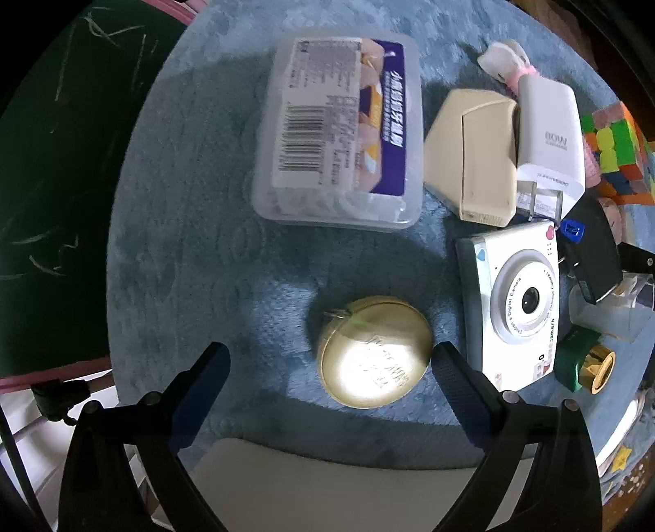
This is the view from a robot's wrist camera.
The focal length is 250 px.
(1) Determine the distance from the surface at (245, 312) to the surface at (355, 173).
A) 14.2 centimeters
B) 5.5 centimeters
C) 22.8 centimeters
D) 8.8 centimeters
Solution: D
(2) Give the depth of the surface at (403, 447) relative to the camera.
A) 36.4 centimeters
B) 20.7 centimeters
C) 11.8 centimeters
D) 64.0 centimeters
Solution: C
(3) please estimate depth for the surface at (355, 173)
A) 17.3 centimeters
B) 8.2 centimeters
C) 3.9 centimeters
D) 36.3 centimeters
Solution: B
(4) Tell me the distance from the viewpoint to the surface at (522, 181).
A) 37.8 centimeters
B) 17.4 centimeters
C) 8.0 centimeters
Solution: C
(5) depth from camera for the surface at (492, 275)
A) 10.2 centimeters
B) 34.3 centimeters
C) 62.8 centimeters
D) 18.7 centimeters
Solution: A
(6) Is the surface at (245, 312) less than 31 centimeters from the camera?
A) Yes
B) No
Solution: A
